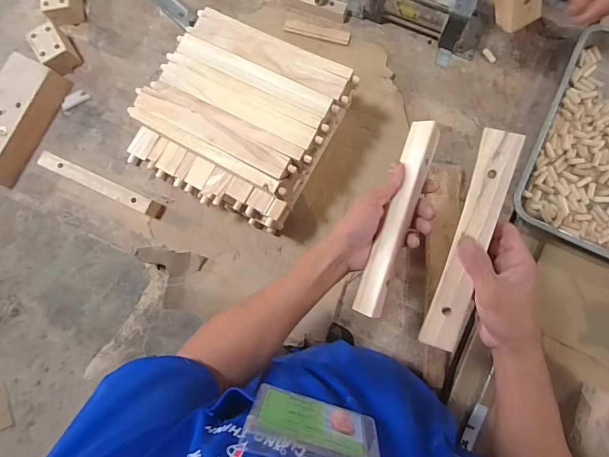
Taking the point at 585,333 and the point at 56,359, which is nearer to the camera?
the point at 585,333

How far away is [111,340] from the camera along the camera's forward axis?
1503mm

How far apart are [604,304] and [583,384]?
14.2 cm

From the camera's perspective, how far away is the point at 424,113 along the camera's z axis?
28.34 inches

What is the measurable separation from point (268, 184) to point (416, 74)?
0.391 metres

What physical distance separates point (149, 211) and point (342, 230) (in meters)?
0.409

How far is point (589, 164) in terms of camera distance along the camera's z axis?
0.688m

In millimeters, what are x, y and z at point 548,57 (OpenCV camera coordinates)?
(455, -318, 714)

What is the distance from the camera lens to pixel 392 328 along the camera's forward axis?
0.674m

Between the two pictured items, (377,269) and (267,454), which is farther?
(377,269)

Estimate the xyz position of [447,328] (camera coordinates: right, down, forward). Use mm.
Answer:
(164, 114, 443)

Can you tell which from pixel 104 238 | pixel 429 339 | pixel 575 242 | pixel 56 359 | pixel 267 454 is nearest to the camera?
pixel 267 454

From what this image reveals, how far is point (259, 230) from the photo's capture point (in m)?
0.702

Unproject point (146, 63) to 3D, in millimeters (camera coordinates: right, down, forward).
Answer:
(-309, -325, 781)

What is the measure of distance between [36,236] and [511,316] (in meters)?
1.746

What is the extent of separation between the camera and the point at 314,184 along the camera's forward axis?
2.340 feet

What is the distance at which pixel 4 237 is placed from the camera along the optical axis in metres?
1.586

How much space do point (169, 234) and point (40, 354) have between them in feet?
3.840

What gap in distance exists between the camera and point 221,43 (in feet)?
1.954

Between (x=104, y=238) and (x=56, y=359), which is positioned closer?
(x=104, y=238)

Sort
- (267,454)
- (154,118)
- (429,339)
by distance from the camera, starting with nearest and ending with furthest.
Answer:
(267,454) → (429,339) → (154,118)

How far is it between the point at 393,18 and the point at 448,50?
0.387 ft

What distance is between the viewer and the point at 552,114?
2.195ft
